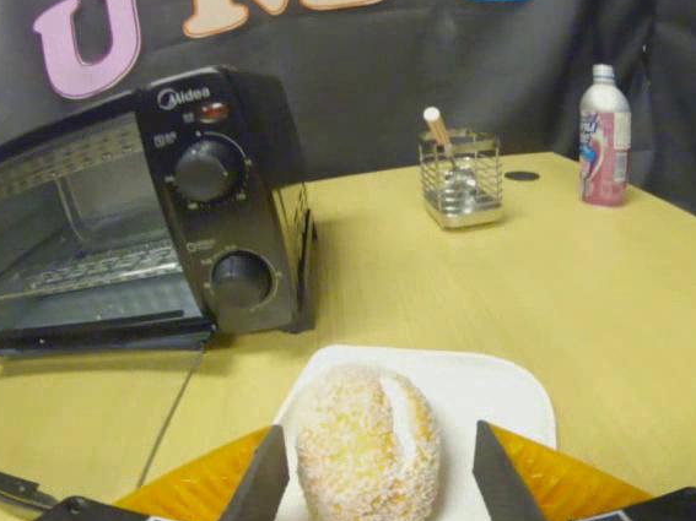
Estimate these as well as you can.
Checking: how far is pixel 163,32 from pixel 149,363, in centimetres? ~67.4cm
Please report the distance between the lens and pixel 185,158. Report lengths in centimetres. ~19.9cm
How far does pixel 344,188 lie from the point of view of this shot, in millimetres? ~615mm
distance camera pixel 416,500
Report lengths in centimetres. ~12.0cm
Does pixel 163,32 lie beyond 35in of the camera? no
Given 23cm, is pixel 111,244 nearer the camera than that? no
